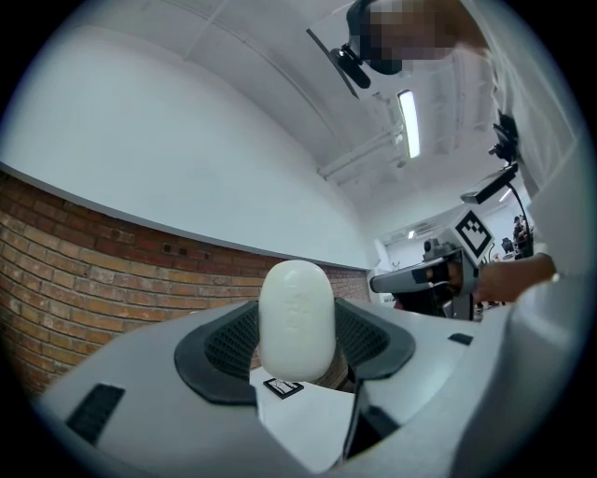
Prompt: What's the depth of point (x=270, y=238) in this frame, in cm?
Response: About 81.5 centimeters.

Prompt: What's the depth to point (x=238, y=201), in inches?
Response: Roughly 28.1 inches.

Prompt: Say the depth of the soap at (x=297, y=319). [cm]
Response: It's roughly 8.7 centimeters from the lens.

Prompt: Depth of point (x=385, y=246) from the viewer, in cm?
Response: 650.8 centimeters or so.

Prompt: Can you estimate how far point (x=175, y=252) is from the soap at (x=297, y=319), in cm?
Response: Estimated: 68.8 centimeters.

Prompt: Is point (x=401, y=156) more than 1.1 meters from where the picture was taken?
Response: yes

